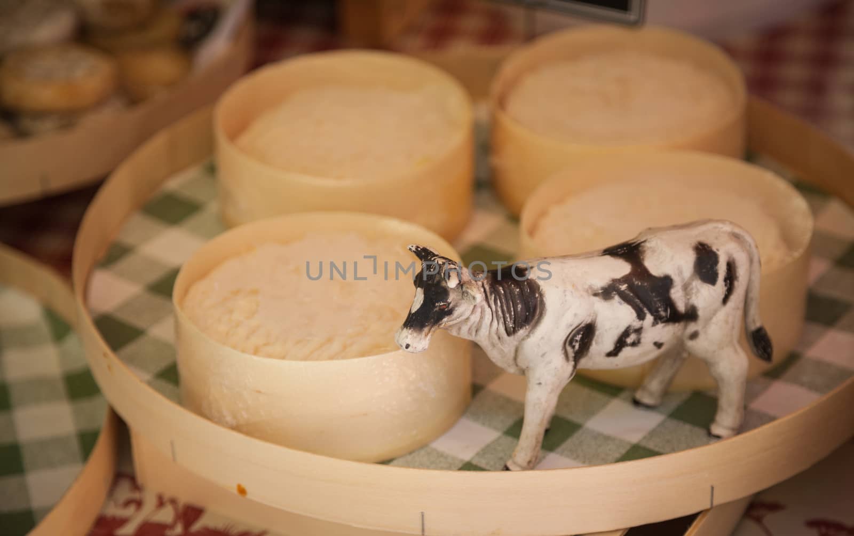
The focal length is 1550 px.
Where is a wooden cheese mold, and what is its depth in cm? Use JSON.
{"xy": [321, 387], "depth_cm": 57.8}
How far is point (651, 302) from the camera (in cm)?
56.2
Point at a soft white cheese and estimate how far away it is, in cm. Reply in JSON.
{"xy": [651, 209], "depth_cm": 67.2}
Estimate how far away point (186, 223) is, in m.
0.75
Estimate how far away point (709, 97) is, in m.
0.76
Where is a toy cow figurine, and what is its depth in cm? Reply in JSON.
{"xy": [603, 317], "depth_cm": 55.9}
